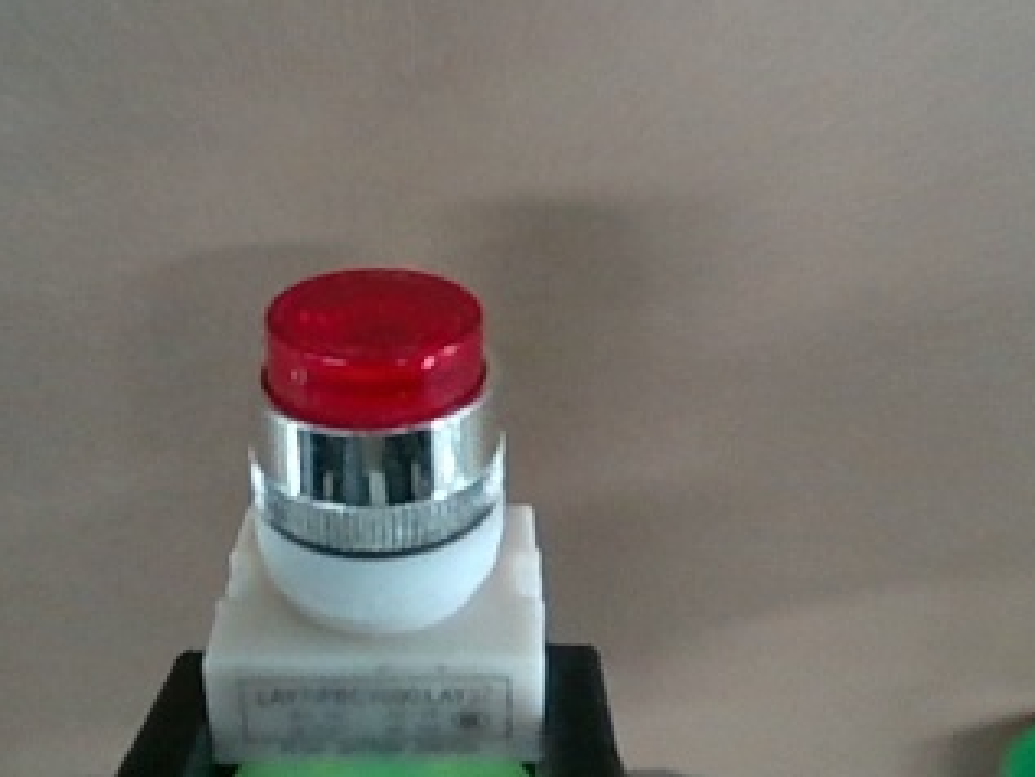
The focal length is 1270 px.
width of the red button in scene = 2.2 cm.
